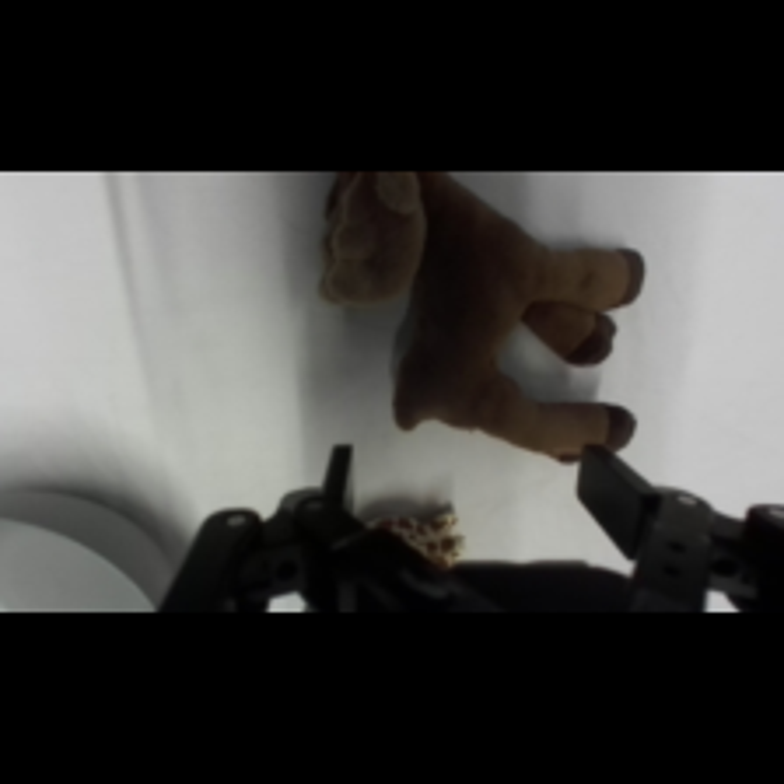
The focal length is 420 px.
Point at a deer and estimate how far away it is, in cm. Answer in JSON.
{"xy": [481, 323], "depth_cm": 19.7}
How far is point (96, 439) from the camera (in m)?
0.246
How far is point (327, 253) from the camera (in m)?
0.205
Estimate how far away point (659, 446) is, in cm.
27.1
